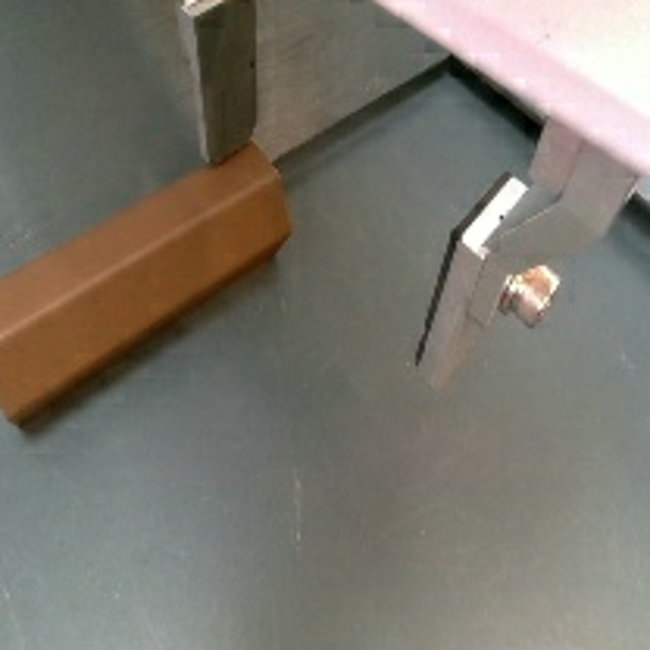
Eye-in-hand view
Estimate, in the real 3D scene, the distance from pixel (x=26, y=423) to pixel (x=126, y=604).
Answer: Best guess: 6 cm.
Looking at this photo, what's the depth of pixel (x=123, y=64)?
Answer: It's 17 cm away.
Tell me the distance between the camera and pixel (x=126, y=604).
Answer: That's 12 cm.
